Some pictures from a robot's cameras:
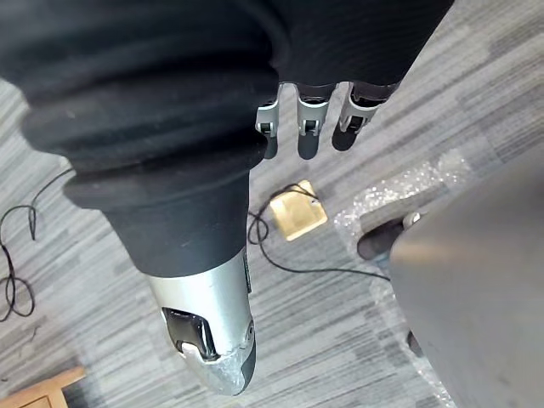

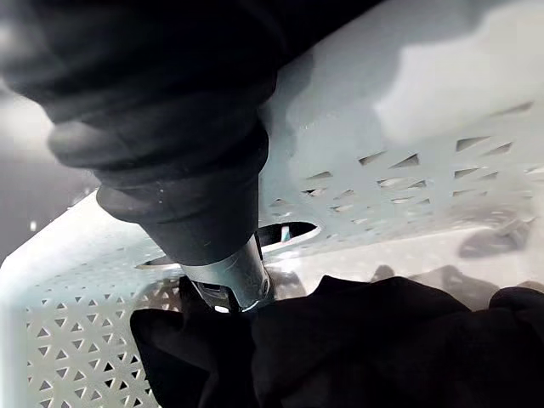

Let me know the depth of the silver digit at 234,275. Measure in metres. 0.092 m
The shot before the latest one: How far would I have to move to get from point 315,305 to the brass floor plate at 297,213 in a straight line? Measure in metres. 0.222 m
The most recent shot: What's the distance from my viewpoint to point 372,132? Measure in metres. 0.061 m
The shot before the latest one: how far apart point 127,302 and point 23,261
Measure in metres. 0.565 m
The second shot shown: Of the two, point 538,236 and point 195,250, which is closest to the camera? point 195,250
